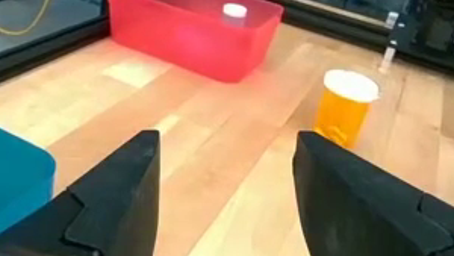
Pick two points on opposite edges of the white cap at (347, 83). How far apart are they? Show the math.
Actual size ≈ 4.8 cm
Edges: (324, 76), (379, 94)
Apparent size = sqrt((379 - 324)^2 + (94 - 76)^2) = 58 px
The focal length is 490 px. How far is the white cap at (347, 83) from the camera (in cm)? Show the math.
Distance = focal length * actual size / apparent size = 490 * 4.8 / 58 = 40.6 cm
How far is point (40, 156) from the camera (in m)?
0.27
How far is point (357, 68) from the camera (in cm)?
65.4
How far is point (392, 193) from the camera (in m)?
0.07
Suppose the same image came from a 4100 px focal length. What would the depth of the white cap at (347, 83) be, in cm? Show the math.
Distance = focal length * actual size / apparent size = 4100 * 4.8 / 58 = 339.3 cm
